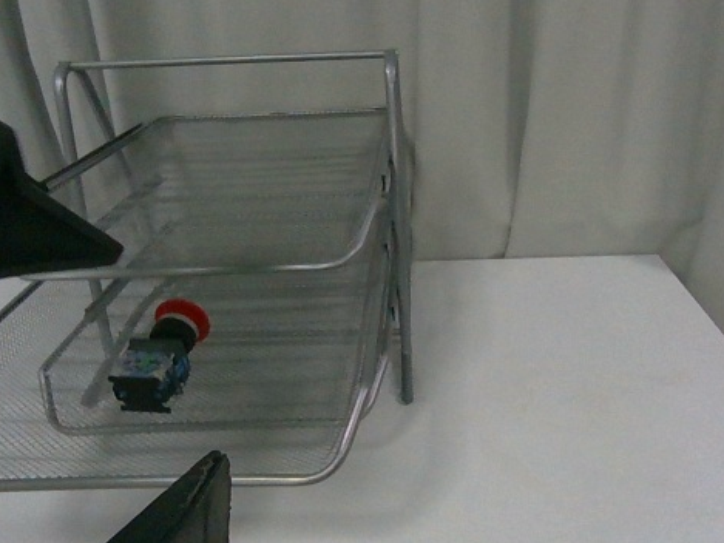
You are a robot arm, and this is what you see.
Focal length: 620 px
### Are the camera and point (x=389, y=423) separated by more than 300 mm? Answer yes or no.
Yes

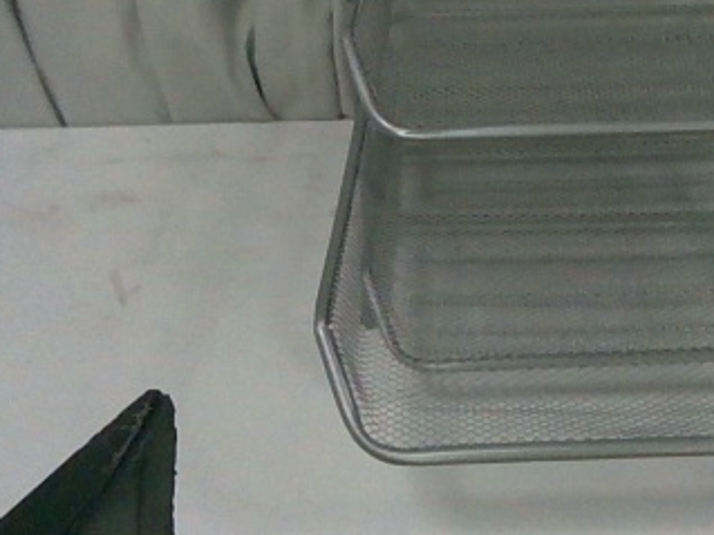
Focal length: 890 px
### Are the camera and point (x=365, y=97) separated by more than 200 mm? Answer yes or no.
Yes

